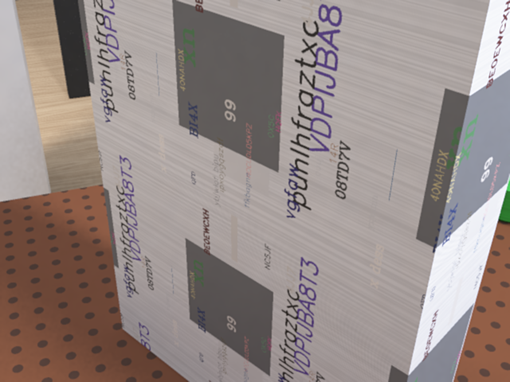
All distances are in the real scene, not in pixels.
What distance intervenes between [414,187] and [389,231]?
2.2 centimetres

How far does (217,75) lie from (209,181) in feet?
0.171

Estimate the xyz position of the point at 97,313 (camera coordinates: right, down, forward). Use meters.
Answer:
(-0.102, 0.080, 0.421)

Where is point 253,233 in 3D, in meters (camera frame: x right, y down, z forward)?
(-0.001, 0.018, 0.276)

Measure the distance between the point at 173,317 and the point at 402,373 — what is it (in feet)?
0.486

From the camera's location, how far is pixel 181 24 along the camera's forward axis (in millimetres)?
252

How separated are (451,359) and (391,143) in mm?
129

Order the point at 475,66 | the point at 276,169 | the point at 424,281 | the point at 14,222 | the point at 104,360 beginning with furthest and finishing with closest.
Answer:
the point at 14,222, the point at 104,360, the point at 276,169, the point at 424,281, the point at 475,66

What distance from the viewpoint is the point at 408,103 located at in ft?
0.645

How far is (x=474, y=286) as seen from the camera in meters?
0.269

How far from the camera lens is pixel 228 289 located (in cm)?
30.7

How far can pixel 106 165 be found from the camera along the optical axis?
13.30 inches

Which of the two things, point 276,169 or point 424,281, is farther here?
point 276,169

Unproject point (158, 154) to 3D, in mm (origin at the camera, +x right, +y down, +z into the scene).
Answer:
(-44, -17, 300)

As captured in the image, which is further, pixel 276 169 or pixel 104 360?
pixel 104 360

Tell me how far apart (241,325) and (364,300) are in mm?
86

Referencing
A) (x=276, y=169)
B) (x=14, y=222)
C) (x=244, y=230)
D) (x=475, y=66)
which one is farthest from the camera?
(x=14, y=222)

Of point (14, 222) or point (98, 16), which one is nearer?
point (98, 16)

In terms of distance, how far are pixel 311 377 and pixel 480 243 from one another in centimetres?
9.7

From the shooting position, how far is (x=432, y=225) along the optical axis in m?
0.209

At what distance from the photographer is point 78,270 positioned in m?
0.457

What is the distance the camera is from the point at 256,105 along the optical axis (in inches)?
9.55

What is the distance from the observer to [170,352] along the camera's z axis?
377mm
